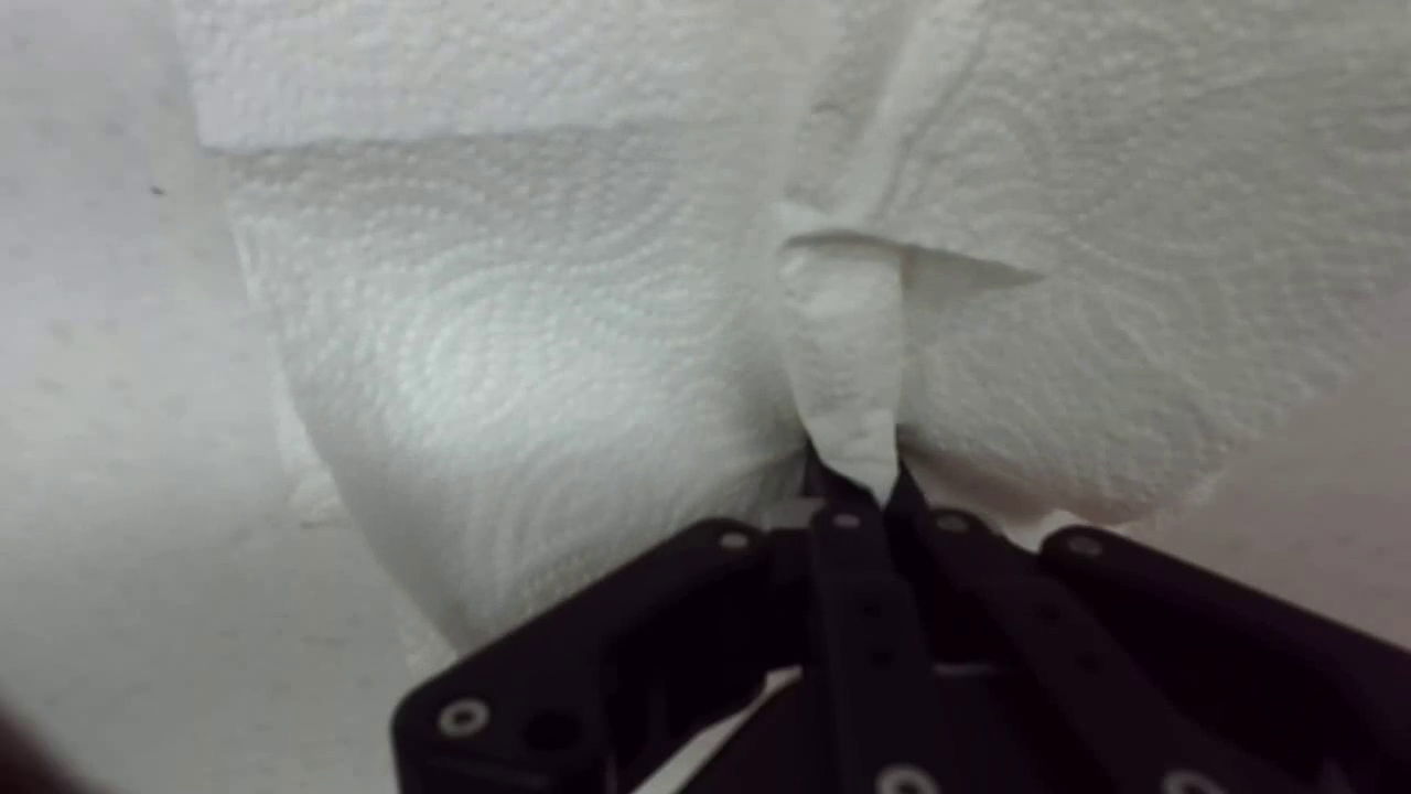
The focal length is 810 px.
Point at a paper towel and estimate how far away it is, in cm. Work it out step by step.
Position in the image: (654, 235)
Edges: (275, 323), (1363, 323)
Span in pixels = 1363 − 275 = 1088 px
True span ≈ 19.1 cm
Distance from the camera = focal length × true span / span in pixels = 810 × 19.1 / 1088 = 14.2 cm
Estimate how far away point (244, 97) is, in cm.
13.1
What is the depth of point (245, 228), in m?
0.141
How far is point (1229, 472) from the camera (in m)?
0.174
